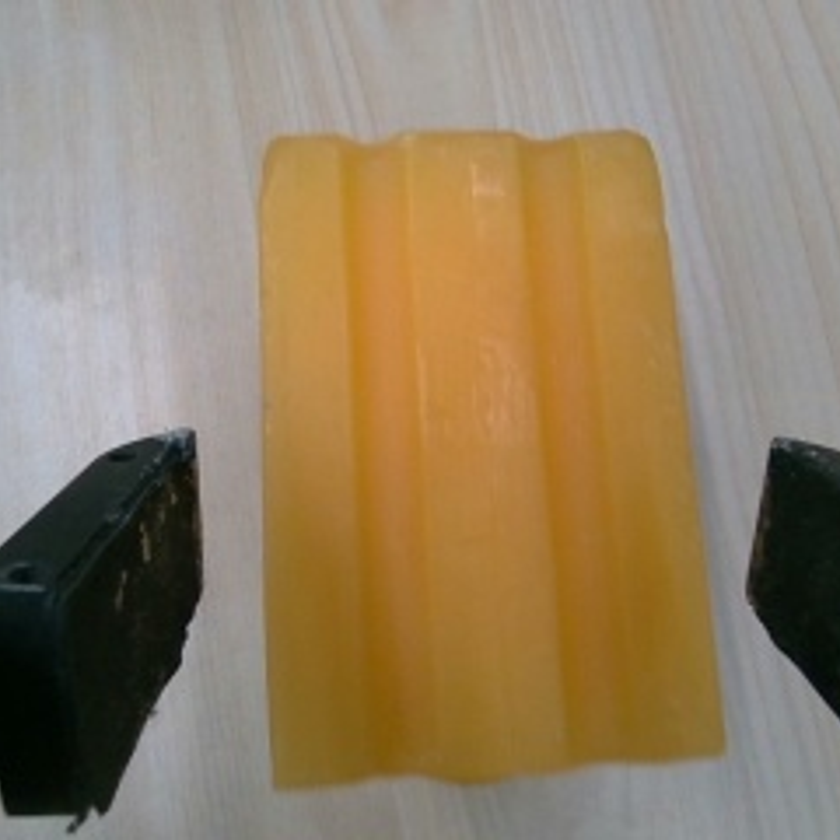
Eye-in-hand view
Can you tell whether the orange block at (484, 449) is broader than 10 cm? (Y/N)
N

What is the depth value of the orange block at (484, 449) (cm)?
roughly 12.5 cm

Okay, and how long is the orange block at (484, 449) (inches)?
roughly 4.3 in

